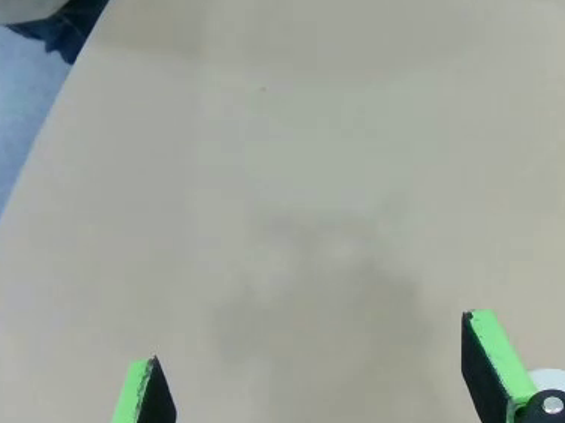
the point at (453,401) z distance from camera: 427 mm.
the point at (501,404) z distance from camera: 95 mm.
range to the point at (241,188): 460 mm.
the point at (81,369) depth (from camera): 454 mm.
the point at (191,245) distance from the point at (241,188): 65 mm.
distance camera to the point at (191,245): 458 mm.
